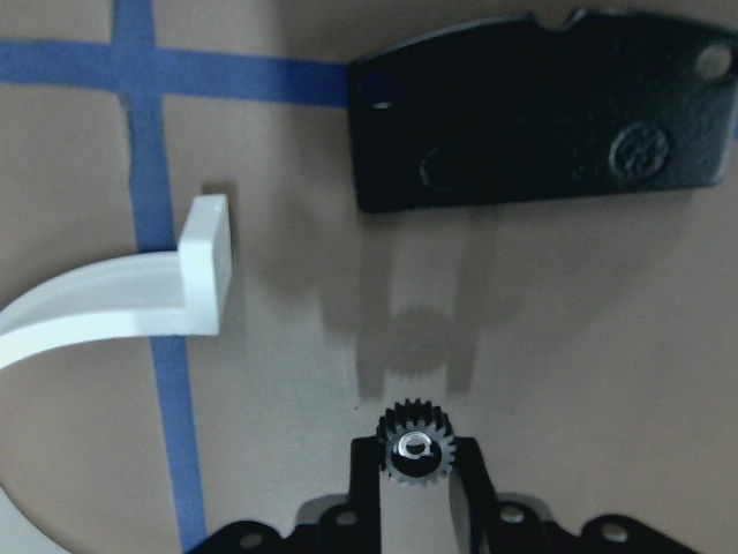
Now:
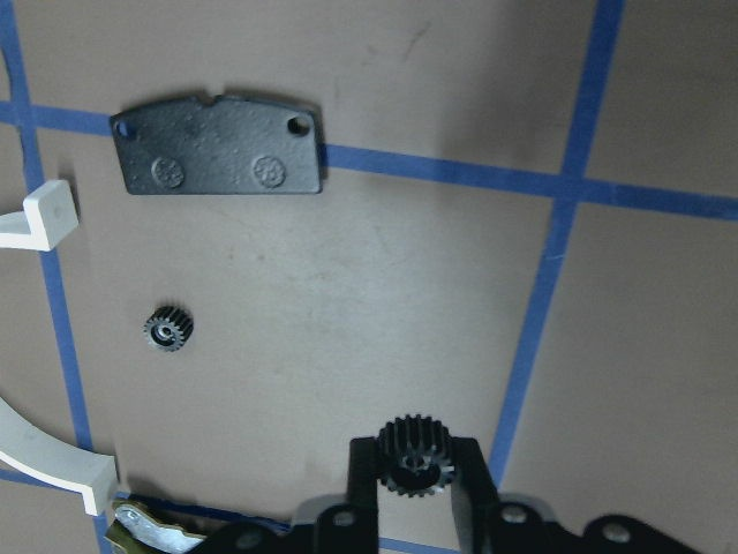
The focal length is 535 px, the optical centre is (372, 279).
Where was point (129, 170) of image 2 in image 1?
[371, 166]
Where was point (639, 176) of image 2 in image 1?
out of view
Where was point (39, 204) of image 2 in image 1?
[213, 248]
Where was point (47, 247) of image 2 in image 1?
[214, 328]
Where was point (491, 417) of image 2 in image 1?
out of view
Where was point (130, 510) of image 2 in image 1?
out of view
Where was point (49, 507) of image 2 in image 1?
out of view
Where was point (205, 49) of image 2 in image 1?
out of view
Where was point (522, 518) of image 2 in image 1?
on the gripper
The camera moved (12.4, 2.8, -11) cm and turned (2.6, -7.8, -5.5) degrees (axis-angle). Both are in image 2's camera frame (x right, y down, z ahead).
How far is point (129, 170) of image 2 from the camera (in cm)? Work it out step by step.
Same point in image 1: (371, 166)
Lens distortion: small
With the camera's turn undone = (371, 166) rotated by (-2.6, 7.8, 5.5) degrees = (454, 194)
Parallax in x = 454 - 129 = 325 px
Pixels from centre = 454 - 372 = 82 px
Depth = (focal length * move right - pixels from centre * move ahead) / parallax = (535 * 12.4 - 82 * (-11)) / 325 = (6634 - (-902)) / 325 = 7536 / 325 = 23.2 cm
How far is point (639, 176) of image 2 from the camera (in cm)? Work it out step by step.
Same point in image 1: out of view, so can't triangulate
Estimated depth: about 21.9 cm
